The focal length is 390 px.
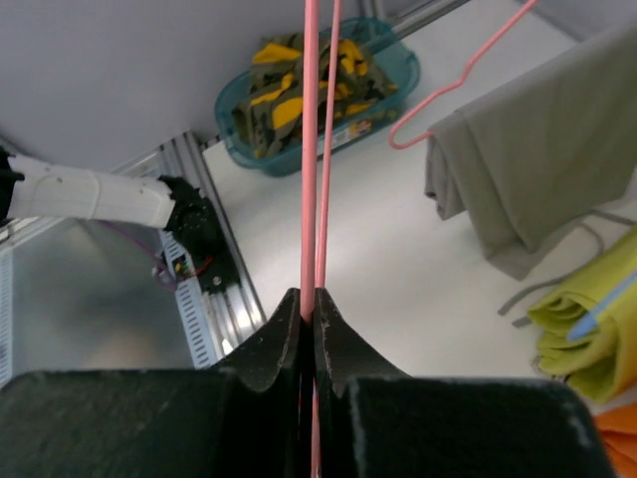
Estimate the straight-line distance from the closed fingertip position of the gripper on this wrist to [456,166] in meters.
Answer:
0.286

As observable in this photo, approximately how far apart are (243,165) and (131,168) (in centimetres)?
34.4

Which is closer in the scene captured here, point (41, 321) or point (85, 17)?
point (85, 17)

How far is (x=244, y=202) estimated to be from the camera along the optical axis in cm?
73.5

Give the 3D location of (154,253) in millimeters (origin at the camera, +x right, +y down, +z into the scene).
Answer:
(-310, 21, 736)

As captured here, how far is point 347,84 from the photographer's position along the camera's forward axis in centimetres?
65.7

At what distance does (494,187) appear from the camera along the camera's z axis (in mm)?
429

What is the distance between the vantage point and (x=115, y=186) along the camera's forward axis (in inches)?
19.97

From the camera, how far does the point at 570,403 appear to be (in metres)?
0.033

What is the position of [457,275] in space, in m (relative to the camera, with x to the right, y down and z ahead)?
(0.201, 0.048, 0.563)

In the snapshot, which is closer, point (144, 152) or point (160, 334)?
point (160, 334)

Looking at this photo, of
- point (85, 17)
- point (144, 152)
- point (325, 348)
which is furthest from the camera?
point (144, 152)

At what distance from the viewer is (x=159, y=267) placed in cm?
71.3

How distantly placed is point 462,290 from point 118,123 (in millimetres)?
724

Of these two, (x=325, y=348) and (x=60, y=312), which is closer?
(x=325, y=348)

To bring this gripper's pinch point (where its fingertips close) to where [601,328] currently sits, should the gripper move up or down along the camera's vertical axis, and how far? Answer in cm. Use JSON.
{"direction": "down", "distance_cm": 3.7}

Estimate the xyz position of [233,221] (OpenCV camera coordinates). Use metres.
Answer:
(-0.157, -0.038, 0.722)

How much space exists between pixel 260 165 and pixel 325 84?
0.556 ft

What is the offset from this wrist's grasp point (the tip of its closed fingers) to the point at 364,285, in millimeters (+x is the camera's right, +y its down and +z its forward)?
(74, 45, 446)

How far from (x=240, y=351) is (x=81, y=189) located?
1.587 ft

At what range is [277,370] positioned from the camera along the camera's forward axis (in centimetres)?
7.4

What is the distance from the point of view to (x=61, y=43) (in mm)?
637

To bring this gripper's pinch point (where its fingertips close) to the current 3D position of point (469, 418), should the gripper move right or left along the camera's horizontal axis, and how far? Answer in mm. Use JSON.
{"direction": "right", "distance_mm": 16}

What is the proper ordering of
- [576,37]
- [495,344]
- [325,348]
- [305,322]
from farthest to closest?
[576,37] > [495,344] > [305,322] > [325,348]

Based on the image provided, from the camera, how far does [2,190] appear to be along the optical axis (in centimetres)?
40.1

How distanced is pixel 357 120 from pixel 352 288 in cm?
28.1

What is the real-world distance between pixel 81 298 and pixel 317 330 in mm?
783
